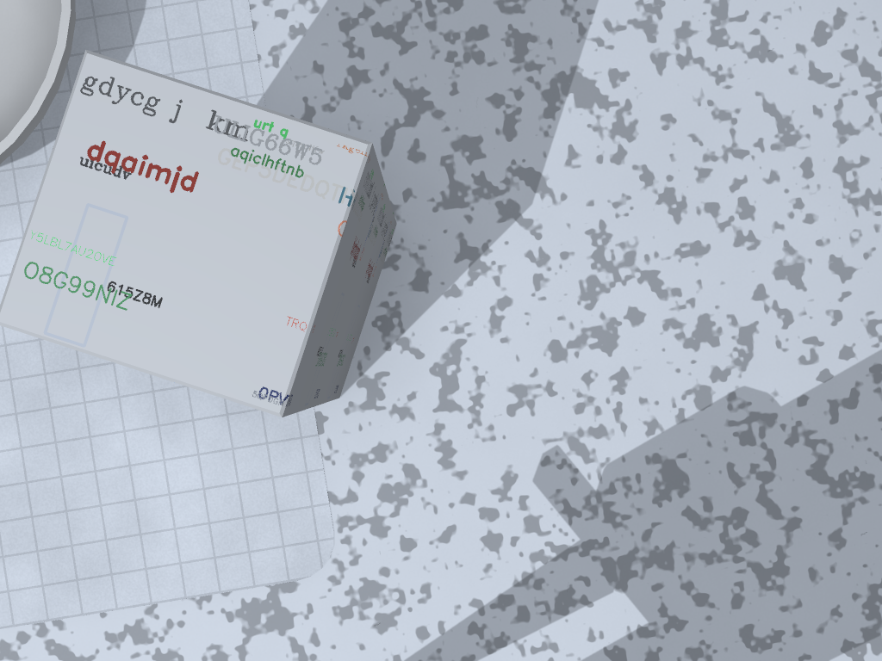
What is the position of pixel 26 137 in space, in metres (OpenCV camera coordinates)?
(-0.136, -0.063, 0.456)

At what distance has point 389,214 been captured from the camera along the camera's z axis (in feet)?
1.475

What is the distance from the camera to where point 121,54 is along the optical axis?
0.503m

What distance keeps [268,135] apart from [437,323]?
0.193 metres

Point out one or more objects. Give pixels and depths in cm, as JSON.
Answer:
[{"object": "box", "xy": [202, 240], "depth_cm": 31.6}]

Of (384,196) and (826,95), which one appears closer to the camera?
(384,196)

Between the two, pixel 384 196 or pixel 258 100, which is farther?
pixel 258 100

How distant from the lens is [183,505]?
0.499m

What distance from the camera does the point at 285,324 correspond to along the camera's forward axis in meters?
0.316

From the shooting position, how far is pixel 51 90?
1.474ft

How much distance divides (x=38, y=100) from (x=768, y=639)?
31.3cm

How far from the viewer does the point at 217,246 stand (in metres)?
0.316

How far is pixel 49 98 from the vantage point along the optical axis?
1.485ft

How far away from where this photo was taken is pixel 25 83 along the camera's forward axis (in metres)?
0.491

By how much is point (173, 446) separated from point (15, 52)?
0.152 m

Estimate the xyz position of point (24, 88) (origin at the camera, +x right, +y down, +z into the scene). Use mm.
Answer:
(-147, -86, 490)

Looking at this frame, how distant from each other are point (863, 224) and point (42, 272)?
1.010ft
